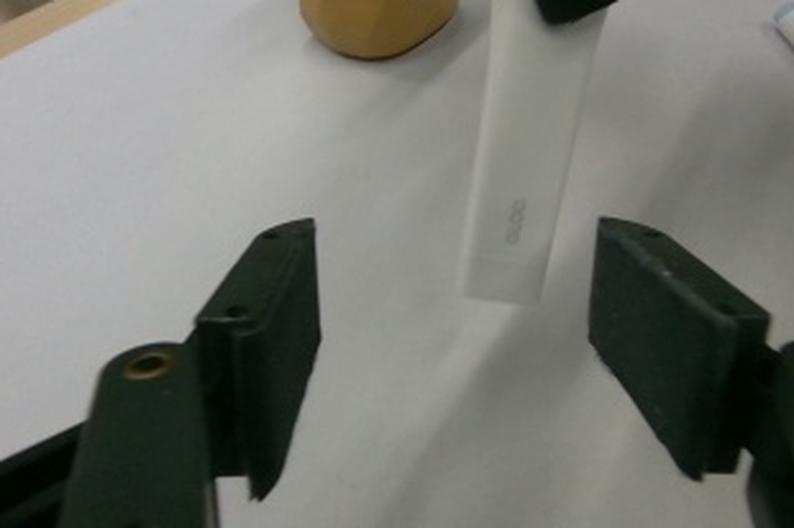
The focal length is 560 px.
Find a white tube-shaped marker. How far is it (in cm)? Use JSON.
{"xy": [539, 52], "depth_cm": 10.9}
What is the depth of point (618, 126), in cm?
22.9
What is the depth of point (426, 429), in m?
0.152
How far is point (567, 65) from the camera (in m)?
0.110
